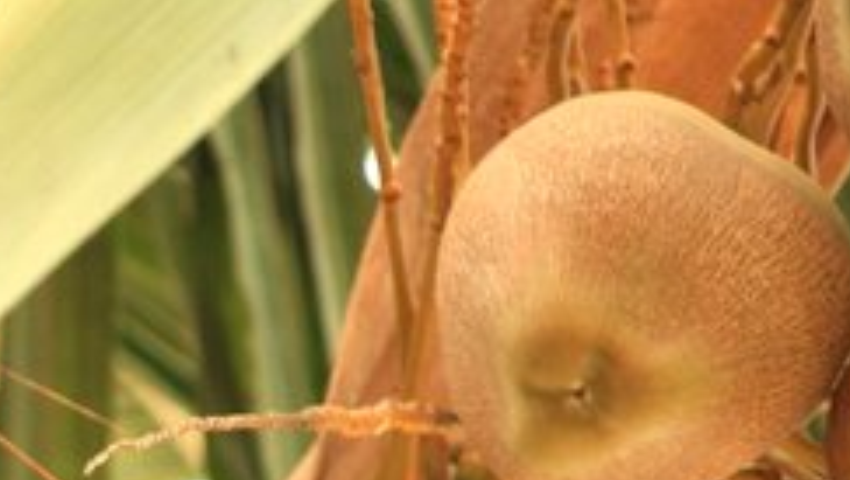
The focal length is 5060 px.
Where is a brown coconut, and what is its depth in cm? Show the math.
Position in the image: (638, 303)
Edge pixels: (459, 415), (820, 190)
Size in the image = √((820 − 459)² + (415 − 190)²) = 425 px
Physical size ≈ 17.0 cm
Distance from the camera = focal length × physical size / size in the image = 5060 × 17.0 / 425 = 202.4 cm
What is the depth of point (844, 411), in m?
2.06
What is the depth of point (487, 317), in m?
2.04
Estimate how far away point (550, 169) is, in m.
2.04
